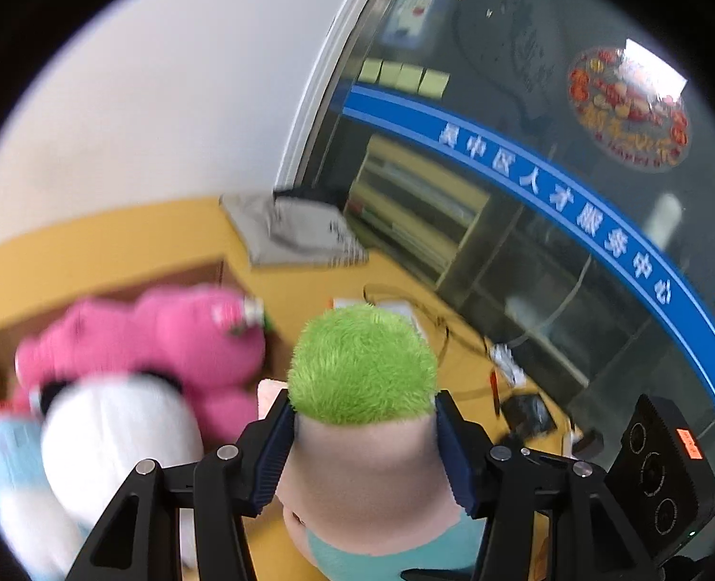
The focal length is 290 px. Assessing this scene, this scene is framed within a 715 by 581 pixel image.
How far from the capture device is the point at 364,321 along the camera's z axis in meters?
0.106

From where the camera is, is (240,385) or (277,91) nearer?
(240,385)

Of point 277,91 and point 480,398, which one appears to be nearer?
point 480,398

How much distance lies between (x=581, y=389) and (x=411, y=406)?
0.713m

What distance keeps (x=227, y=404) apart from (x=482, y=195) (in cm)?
66.7

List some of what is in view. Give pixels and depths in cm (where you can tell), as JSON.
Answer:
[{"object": "folded grey cloth", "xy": [295, 231], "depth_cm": 66.2}, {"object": "pink plush", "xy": [172, 340], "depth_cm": 25.5}, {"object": "plush pig", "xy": [362, 445], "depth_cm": 8.7}, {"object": "black phone", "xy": [524, 409], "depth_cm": 44.3}, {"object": "white plush", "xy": [114, 440]}, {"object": "cardboard box", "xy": [127, 292], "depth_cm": 30.5}]

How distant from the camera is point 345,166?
0.906 m

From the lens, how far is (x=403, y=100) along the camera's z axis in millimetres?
695

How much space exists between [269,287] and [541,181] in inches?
24.36

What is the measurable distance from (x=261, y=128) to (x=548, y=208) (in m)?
0.801

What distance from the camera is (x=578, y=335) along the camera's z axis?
1.742 ft

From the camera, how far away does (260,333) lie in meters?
0.324

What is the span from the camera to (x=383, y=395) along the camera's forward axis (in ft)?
0.297

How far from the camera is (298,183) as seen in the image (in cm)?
96.3

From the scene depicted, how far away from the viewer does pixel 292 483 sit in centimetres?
9.6

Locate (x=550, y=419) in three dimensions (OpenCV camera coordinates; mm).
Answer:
(382, 245, 443)

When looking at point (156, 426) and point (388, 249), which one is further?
point (388, 249)

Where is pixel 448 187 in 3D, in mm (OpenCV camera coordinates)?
(228, -267, 690)
